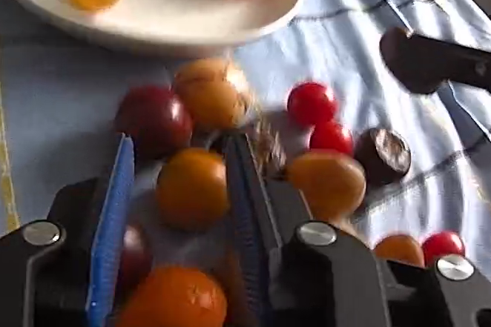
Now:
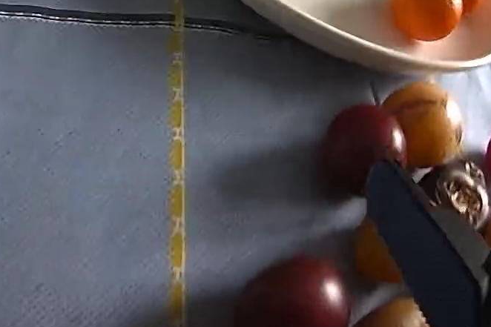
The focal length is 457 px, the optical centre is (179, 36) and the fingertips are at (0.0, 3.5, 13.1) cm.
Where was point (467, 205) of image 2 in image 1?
[258, 156]
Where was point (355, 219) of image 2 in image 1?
[154, 181]
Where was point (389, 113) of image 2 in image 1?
[173, 91]
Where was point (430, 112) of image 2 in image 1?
[209, 85]
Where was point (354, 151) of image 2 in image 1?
[138, 127]
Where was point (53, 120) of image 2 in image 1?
out of view
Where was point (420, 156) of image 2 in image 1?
[207, 123]
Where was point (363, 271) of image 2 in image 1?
[171, 226]
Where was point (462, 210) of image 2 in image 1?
[252, 161]
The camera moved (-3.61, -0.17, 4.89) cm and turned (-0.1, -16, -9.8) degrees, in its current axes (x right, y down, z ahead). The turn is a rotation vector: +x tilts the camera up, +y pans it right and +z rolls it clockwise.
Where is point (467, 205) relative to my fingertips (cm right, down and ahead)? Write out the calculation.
Match in image 1: (258, 156)
Lens distortion: too large to triangulate
Estimated depth ≈ 16.4 cm
Right of the camera ≈ 12.8 cm
Down from the camera ≈ 7.5 cm
Offset = (right, down, depth) − fingertips = (12.8, 7.5, 16.4) − (0.0, 3.5, 13.1) = (12.8, 4.0, 3.3) cm
If I closed now, would that point be between the fingertips? no
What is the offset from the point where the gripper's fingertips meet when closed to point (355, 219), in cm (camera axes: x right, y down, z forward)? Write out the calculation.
Match in image 1: (154, 181)
Lens distortion: too large to triangulate
Estimated depth ≈ 17.8 cm
Right of the camera ≈ 7.7 cm
Down from the camera ≈ 8.0 cm
Offset = (right, down, depth) − fingertips = (7.7, 8.0, 17.8) − (0.0, 3.5, 13.1) = (7.7, 4.5, 4.7) cm
If I closed now, would that point be between the fingertips? no
